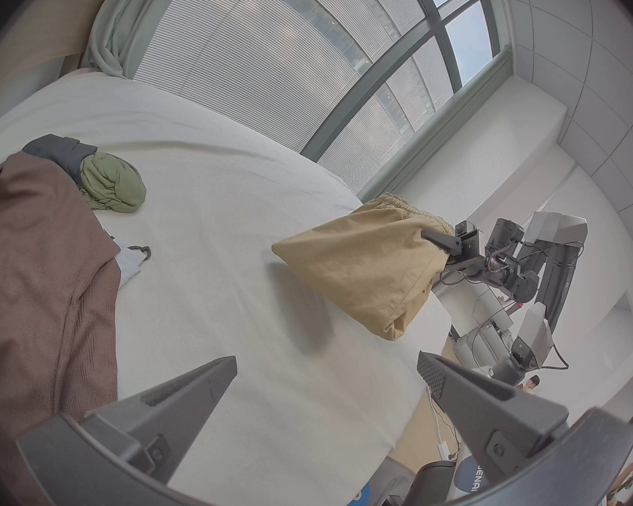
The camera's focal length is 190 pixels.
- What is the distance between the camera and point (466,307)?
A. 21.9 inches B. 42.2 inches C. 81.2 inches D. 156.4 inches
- C.
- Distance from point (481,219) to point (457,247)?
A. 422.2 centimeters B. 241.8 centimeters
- B.
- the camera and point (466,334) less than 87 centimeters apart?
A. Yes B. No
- B.
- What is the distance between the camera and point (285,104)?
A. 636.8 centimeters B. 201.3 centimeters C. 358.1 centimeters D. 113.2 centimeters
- D.
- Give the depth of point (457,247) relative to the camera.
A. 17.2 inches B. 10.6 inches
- B.
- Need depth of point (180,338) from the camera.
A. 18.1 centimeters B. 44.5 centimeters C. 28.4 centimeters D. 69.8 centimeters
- A.
